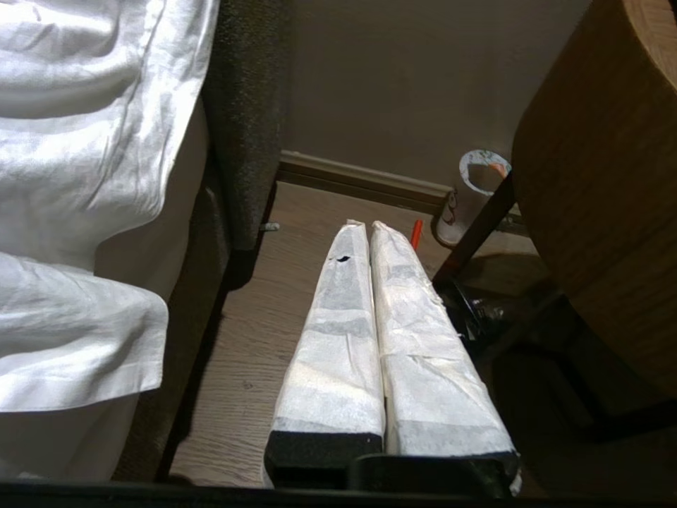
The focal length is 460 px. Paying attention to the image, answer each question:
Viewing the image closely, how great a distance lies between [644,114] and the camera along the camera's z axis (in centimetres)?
26.7

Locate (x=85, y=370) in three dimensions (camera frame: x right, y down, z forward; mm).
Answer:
(-119, 54, 208)

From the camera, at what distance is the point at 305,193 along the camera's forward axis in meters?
0.94

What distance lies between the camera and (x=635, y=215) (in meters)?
0.29

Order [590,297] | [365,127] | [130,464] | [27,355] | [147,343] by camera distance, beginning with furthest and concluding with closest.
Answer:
[365,127] → [130,464] → [590,297] → [147,343] → [27,355]

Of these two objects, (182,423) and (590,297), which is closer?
(590,297)

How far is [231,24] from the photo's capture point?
1.234 ft

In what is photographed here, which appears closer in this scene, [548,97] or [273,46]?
[548,97]

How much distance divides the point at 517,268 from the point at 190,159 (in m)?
0.70

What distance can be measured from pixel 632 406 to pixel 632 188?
0.66 metres

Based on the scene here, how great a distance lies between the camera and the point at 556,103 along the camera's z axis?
1.164 feet

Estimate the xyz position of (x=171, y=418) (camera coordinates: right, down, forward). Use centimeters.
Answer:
(-20.8, 20.4, 55.7)

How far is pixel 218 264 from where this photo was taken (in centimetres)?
62.5

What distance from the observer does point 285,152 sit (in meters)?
0.89

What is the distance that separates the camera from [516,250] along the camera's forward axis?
932mm

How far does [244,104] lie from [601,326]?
0.38 m

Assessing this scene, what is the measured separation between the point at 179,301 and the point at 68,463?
21.3 centimetres

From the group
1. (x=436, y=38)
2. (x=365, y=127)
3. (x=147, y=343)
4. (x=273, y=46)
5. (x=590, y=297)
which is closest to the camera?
(x=147, y=343)

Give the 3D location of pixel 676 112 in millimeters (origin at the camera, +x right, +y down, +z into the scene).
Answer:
(180, -75, 249)

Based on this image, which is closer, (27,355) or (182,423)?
(27,355)

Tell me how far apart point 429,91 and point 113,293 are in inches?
24.62

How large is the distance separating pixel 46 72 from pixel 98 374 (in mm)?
143

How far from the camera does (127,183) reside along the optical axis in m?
0.24
